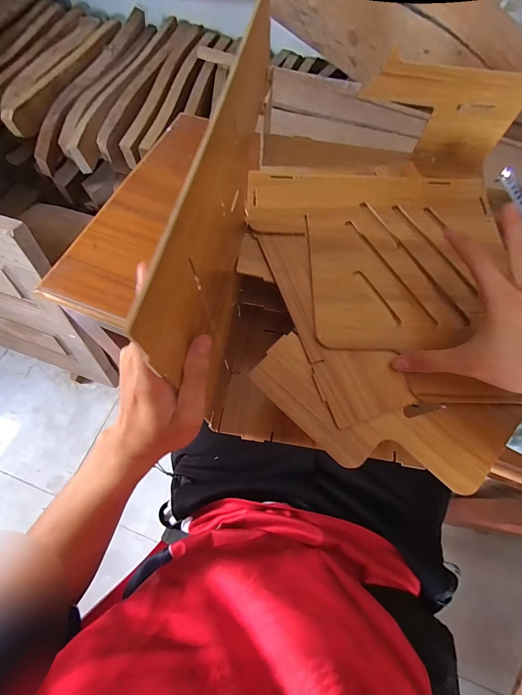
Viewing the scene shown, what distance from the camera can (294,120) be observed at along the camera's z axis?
2.769ft

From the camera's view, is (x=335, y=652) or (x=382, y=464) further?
(x=382, y=464)

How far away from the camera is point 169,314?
0.642 feet

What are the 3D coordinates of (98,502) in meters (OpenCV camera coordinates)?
(-0.138, 0.132, 0.266)

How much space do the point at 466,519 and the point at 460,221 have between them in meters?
0.830

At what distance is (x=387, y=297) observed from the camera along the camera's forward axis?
0.337 meters

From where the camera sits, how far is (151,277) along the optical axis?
0.542ft

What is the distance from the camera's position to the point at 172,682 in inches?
7.82

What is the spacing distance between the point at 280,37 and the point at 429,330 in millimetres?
1134

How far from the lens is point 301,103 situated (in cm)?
86.6

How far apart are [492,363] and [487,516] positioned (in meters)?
0.780

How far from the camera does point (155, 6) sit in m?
0.997

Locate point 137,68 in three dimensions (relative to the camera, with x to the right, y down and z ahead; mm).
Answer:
(-353, -794, 922)

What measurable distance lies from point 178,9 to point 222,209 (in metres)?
1.214

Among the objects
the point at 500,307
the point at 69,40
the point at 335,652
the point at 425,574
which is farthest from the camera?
the point at 69,40

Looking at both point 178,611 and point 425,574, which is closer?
point 178,611

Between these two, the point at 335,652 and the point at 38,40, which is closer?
the point at 335,652

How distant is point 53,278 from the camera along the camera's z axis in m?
0.511

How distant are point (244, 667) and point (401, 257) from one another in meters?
0.386

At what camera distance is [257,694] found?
0.200 m

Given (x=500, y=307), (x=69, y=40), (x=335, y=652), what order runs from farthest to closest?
(x=69, y=40) > (x=500, y=307) > (x=335, y=652)

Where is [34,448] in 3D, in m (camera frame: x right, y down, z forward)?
(-0.770, 0.346, 1.062)

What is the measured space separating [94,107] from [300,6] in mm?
588
